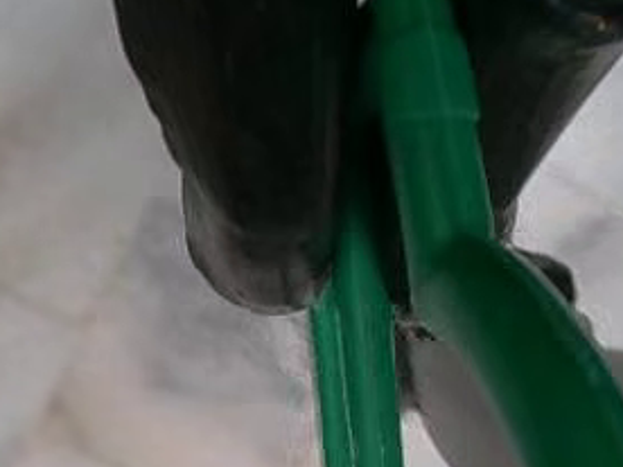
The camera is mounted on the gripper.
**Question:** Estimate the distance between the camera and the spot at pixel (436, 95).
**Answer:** Approximately 63mm.

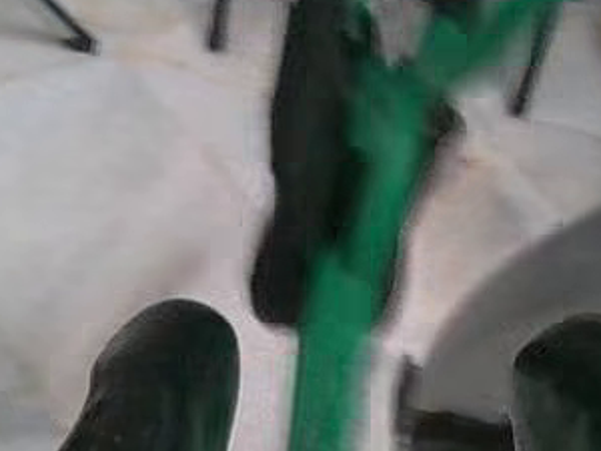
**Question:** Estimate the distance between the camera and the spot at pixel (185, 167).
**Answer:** Approximately 959mm.

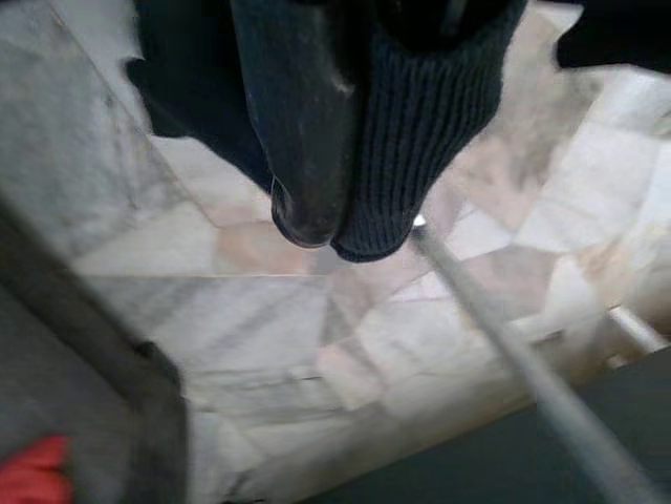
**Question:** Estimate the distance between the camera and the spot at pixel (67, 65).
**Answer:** Approximately 616mm.

